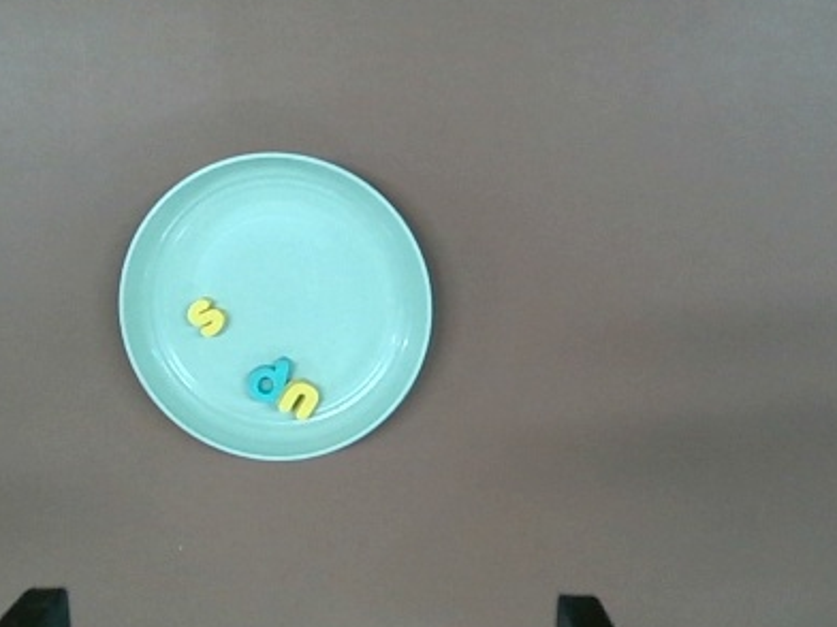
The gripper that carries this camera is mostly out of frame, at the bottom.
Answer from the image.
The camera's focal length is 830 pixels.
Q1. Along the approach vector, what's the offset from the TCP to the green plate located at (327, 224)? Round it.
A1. About 38 cm along the axis.

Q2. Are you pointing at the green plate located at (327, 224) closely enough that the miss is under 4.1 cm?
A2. no

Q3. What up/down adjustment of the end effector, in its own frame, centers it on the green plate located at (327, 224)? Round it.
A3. Shift 7 cm up.

